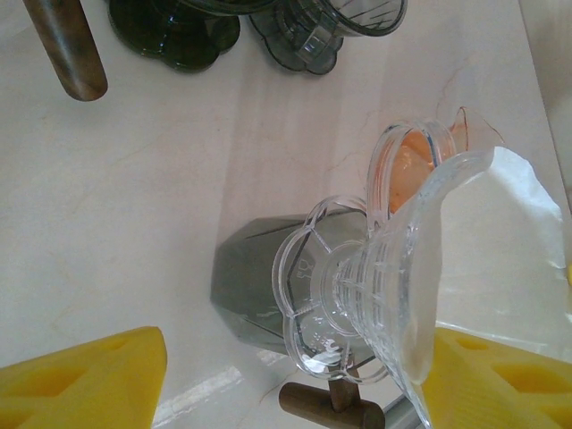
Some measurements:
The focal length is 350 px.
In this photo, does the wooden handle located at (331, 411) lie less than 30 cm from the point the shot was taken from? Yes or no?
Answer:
yes
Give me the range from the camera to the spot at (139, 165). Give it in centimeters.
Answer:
Around 22.7 cm.
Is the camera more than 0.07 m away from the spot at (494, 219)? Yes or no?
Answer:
yes
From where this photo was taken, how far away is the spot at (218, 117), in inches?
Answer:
Around 10.2 in.
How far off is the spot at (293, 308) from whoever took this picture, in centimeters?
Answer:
Approximately 16.2 cm.
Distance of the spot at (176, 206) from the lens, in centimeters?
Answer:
I'd estimate 23.6 cm.
